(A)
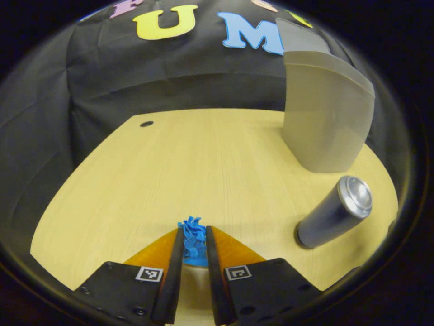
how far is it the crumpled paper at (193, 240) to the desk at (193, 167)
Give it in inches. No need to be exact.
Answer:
7 inches
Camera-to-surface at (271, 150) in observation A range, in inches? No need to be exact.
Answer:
13 inches
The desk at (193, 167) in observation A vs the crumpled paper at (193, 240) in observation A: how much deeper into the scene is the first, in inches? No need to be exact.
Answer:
6 inches
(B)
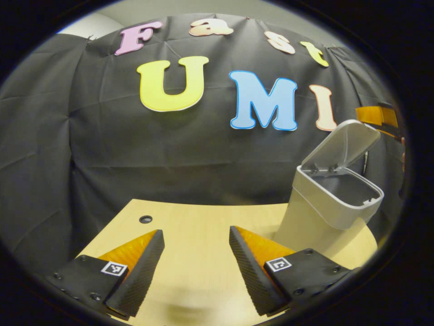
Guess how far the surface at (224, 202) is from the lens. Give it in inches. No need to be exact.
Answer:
27 inches
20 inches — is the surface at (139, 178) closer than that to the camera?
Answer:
no
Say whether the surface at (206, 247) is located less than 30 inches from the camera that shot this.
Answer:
yes
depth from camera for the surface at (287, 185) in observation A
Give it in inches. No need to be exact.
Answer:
10 inches
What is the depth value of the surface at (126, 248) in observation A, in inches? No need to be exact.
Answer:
6 inches
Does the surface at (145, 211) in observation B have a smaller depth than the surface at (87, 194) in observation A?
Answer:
no
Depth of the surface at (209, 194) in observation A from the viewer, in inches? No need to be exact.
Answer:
9 inches
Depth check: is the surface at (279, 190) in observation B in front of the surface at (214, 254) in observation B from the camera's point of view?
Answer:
no
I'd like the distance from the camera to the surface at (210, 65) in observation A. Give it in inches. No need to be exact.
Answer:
20 inches
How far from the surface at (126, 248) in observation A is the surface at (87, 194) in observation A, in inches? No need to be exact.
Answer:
7 inches
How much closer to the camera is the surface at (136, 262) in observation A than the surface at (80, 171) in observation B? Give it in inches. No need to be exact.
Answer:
20 inches
